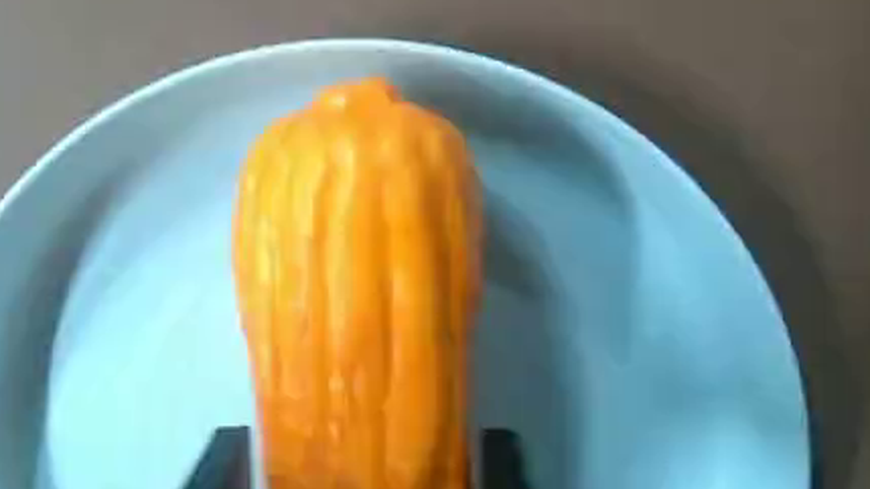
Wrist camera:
The gap from the gripper tips to the orange corn cob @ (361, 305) is around 2.0in.
Horizontally, the round light-blue plate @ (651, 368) is offset from the gripper to the right.
In the pointing direction, the distance still to close between the jaws and the round light-blue plate is 0.7in.
From the hand camera's perspective, the round light-blue plate is offset from the gripper centerline by 0.5in up.
